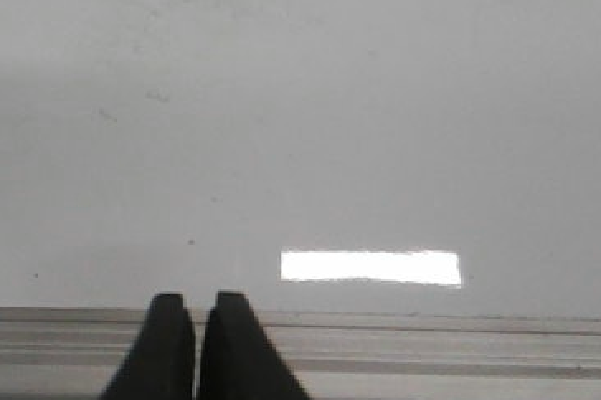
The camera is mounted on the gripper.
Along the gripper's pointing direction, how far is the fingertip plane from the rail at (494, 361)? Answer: 45mm
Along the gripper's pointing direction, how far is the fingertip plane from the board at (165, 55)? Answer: 79mm
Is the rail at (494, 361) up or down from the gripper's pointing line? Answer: Down
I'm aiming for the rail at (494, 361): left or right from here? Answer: Right
